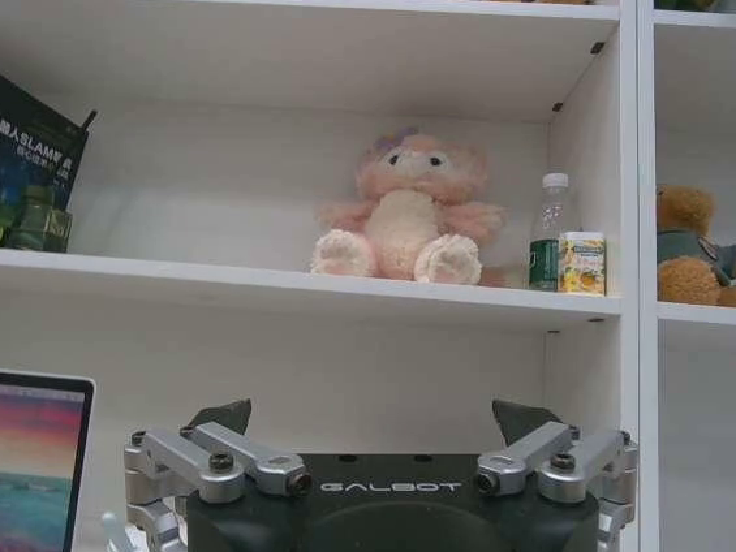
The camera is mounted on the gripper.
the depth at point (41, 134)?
0.753 m
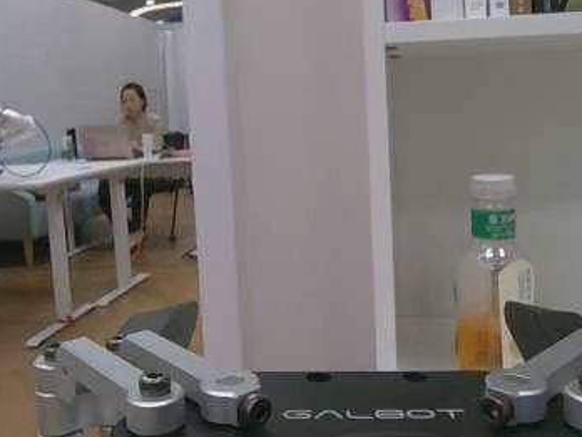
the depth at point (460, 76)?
0.788 m
